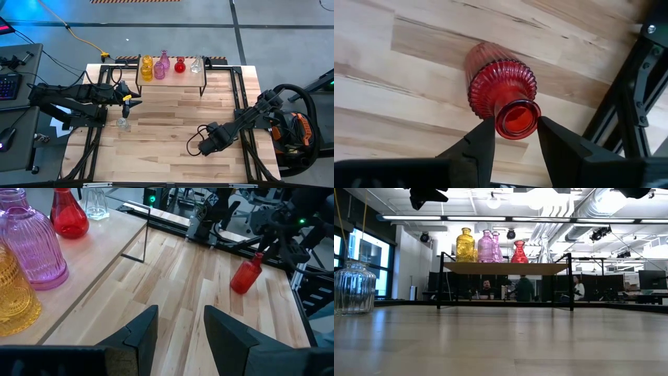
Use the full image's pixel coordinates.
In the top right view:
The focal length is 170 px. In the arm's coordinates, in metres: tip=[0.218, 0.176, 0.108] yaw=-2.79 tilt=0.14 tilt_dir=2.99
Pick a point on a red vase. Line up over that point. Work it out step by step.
Red vase: at (504, 104)
Spot straight below the gripper: (518, 116)
Offset right in the picture ≈ -0.010 m
Offset up in the picture ≈ 0.009 m
Picture right, in the arm's axes = (cos(yaw), sin(yaw)) = (cos(-2.79), sin(-2.79)) = (-0.939, -0.344)
Picture up, in the arm's axes = (-sin(yaw), cos(yaw)) = (0.344, -0.939)
Move = offset right × picture right + offset up × picture up = -0.010 × (-0.939, -0.344) + 0.009 × (0.344, -0.939) = (0.012, -0.005) m
New position = tip + move = (0.218, 0.176) + (0.012, -0.005) = (0.230, 0.171) m
Length of the move = √(0.012² + (-0.005)²) = 0.013 m
Lined up to begin with (within 0.02 m)? 0.013 < 0.02, so yes
